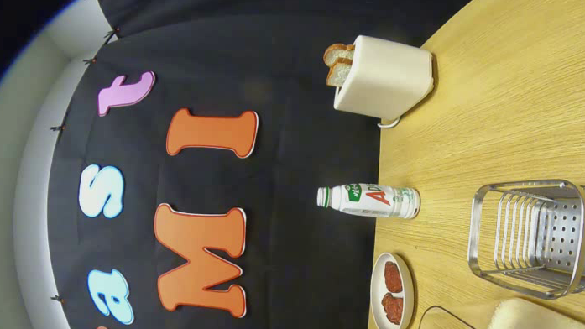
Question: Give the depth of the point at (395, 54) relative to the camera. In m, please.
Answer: 0.417 m

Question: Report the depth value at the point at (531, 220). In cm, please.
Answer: 16.6 cm

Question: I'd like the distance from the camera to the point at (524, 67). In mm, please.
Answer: 202 mm

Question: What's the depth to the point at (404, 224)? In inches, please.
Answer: 19.5 in

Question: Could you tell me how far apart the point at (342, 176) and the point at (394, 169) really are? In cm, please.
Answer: 21.2 cm

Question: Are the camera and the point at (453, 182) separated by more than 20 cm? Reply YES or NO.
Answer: YES

